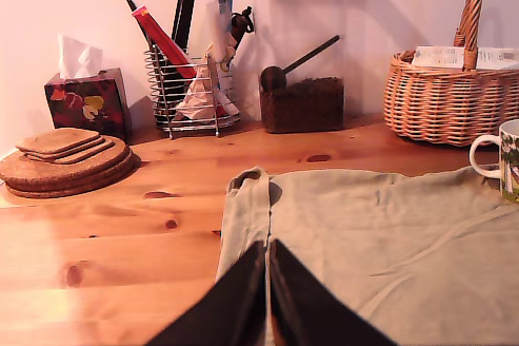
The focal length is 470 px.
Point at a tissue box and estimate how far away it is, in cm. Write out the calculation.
Position in the image: (92, 102)
Edges: (51, 112), (125, 104)
Size in pixels = √((125 - 51)² + (112 - 104)²) = 74 px
True size ≈ 12.2 cm
Depth = focal length · true size / size in pixels = 470 · 12.2 / 74 = 77.5 cm
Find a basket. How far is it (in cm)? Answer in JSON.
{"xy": [438, 106], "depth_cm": 67.8}
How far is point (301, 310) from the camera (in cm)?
8.9
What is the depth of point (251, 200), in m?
0.571
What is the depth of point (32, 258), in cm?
52.4
